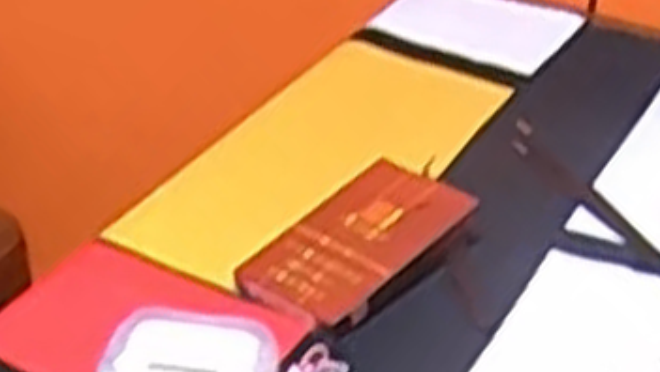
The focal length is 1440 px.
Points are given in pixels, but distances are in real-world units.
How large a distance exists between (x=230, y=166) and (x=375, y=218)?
104 millimetres

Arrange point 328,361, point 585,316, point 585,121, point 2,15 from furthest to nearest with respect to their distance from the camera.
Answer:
point 2,15
point 585,121
point 585,316
point 328,361

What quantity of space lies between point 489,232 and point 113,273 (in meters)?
0.172

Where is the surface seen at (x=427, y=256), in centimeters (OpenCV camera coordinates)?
(4.3, 3.1, 63.4)

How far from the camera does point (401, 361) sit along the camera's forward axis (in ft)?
1.891

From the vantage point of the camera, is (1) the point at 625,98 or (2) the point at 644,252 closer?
(2) the point at 644,252

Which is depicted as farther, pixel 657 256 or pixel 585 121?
pixel 585 121

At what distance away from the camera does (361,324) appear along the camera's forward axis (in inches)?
23.65

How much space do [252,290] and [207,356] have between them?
6.7 centimetres

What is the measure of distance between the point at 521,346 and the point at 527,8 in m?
0.331

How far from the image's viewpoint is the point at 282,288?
603 mm

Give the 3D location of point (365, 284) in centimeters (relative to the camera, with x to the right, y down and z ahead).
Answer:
(1.5, 4.1, 60.1)

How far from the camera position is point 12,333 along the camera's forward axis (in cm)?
58.1

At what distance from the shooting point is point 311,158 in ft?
2.330

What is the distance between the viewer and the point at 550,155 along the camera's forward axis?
72.2 cm

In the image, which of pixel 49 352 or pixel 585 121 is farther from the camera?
pixel 585 121

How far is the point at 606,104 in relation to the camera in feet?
2.519

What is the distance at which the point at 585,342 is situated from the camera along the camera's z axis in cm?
58.2

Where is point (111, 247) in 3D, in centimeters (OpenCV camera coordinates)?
(-9.6, 2.7, 63.9)

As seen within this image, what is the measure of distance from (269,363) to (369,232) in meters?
0.100

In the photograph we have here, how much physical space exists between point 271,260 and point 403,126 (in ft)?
0.483

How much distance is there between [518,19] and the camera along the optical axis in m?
0.858

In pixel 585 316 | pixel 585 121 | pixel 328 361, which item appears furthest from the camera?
pixel 585 121
